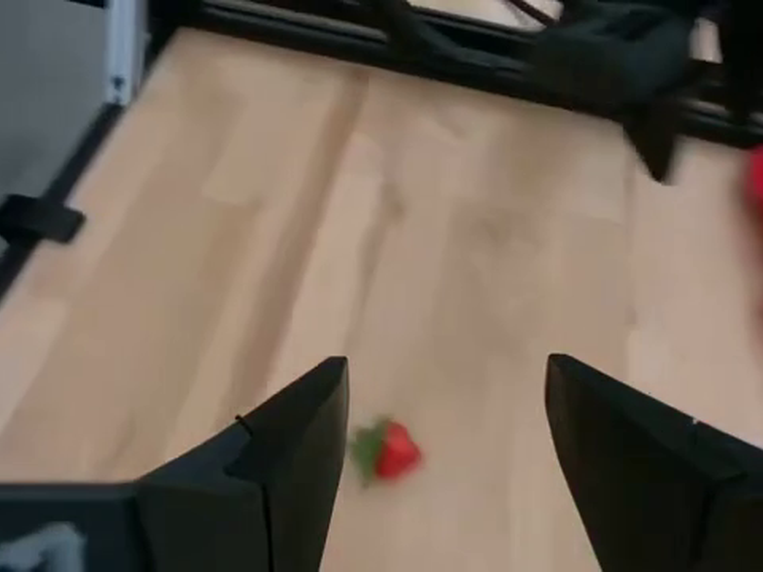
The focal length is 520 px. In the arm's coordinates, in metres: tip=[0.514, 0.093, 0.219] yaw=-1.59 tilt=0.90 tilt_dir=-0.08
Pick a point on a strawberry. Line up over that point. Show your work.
Strawberry: pixel (387, 450)
Spot straight below the gripper: (385, 515)
Offset right in the image ≈ -0.002 m
Offset up in the image ≈ 0.029 m
Image right, in the arm's axes = (cos(yaw), sin(yaw)) = (cos(-1.59), sin(-1.59)) = (-0.019, -1.000)
Image up, in the arm's axes = (-sin(yaw), cos(yaw)) = (1.000, -0.019)
Move = offset right * image right + offset up * image up = -0.002 * (-0.019, -1.000) + 0.029 * (1.000, -0.019) = (0.029, 0.001) m
Target = tip + move = (0.514, 0.093) + (0.029, 0.001) = (0.543, 0.094) m
Distance to move = sqrt(0.029^2 + 0.001^2) = 0.029 m
Lined up before the move (within 0.02 m)? 0.029 >= 0.02, so no
